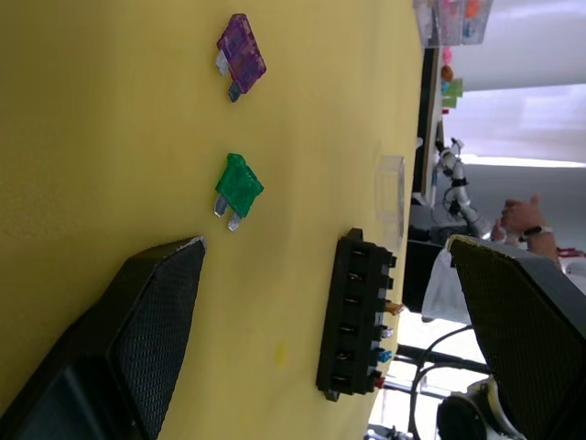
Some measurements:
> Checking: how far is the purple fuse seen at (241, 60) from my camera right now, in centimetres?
10.8 centimetres
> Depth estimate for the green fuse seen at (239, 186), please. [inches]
4.5 inches
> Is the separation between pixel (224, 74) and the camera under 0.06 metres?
no
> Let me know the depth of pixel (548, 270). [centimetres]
7.0 centimetres
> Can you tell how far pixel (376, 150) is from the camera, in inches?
13.0 inches
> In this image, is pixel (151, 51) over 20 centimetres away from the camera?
no
